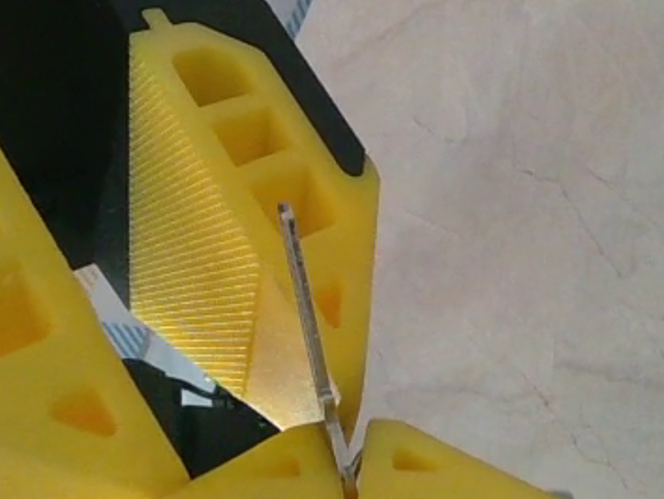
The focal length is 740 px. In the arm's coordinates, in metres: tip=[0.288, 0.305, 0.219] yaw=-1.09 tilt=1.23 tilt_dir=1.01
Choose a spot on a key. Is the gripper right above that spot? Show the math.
Key: at (306, 310)
Spot straight below the gripper: (350, 468)
Offset right in the image ≈ 0.009 m (measured in the arm's xy plane; from this camera angle, the point appears left of the landing spot)
Offset up in the image ≈ 0.015 m
Image right, in the arm's axes = (cos(yaw), sin(yaw)) = (cos(-1.09), sin(-1.09)) = (0.462, -0.887)
Image up, in the arm's axes = (-sin(yaw), cos(yaw)) = (0.887, 0.462)
Move = offset right × image right + offset up × image up = 0.009 × (0.462, -0.887) + 0.015 × (0.887, 0.462) = (0.017, -0.001) m
Target = tip + move = (0.288, 0.305) + (0.017, -0.001) = (0.305, 0.304) m
Length of the move = √(0.017² + (-0.001)²) = 0.017 m
Lined up (within 0.02 m)? 0.017 < 0.02, so yes
